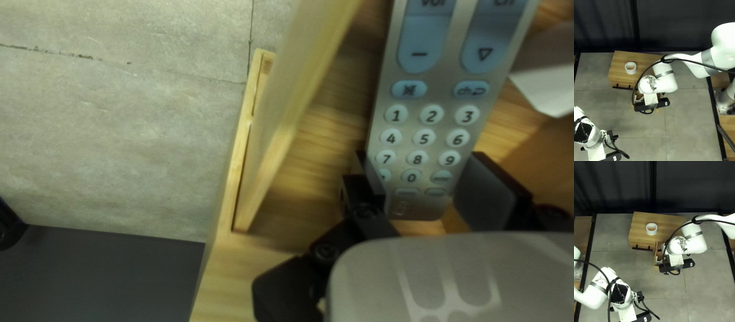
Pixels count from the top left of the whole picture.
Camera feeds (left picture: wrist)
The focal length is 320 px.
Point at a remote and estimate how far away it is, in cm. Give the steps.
Location: (424, 126)
Opposite edges: (377, 92), (488, 114)
Span in pixels = sqrt((488 - 377)**2 + (114 - 92)**2) = 113 px
True span ~ 4.7 cm
Depth = focal length * true span / span in pixels = 320 * 4.7 / 113 = 13.3 cm
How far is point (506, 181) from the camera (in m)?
0.126
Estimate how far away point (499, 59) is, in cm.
11.6
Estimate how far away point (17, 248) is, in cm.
46.6
